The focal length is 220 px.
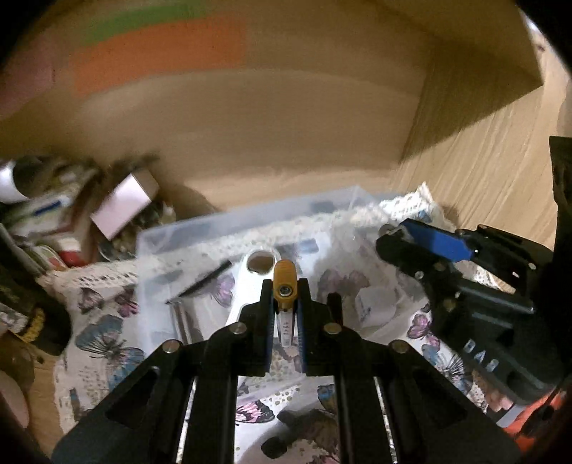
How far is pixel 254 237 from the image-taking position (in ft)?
0.886

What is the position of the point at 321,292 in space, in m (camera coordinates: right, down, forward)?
(0.040, 0.069, 0.235)

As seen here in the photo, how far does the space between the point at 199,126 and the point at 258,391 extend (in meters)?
0.284

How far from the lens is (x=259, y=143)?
0.274 metres

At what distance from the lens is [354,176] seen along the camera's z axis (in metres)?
0.380

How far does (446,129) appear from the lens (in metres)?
0.267

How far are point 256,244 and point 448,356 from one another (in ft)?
0.935

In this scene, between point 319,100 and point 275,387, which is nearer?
point 275,387

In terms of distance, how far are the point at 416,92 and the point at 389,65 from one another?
0.290 feet

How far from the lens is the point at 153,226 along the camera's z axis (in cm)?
21.4

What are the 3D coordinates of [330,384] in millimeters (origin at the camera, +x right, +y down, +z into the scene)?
(41, 141, 162)

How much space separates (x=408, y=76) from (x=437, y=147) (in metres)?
0.133

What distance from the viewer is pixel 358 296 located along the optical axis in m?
0.211

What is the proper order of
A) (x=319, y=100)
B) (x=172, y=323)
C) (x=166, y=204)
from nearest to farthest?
(x=172, y=323) < (x=166, y=204) < (x=319, y=100)

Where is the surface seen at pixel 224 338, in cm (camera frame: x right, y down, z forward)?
(-2.2, 3.9, 7.0)

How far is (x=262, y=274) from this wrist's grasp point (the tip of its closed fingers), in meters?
0.073

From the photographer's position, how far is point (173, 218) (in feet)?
0.751

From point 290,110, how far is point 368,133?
14.7 centimetres

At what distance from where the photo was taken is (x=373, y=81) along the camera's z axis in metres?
0.254

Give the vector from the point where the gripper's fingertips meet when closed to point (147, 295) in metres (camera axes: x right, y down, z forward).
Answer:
(-0.108, 0.016, 0.011)

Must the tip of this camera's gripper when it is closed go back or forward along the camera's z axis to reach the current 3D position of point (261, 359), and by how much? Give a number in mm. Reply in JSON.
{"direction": "back", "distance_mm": 65}

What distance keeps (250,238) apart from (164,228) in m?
0.110

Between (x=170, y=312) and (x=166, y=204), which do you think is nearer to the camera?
(x=170, y=312)

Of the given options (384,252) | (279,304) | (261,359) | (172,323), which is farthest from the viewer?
(172,323)

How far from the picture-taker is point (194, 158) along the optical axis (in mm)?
252

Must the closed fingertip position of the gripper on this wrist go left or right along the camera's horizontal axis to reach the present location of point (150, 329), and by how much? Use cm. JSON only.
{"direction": "left", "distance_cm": 9.3}

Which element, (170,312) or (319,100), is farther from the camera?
(319,100)
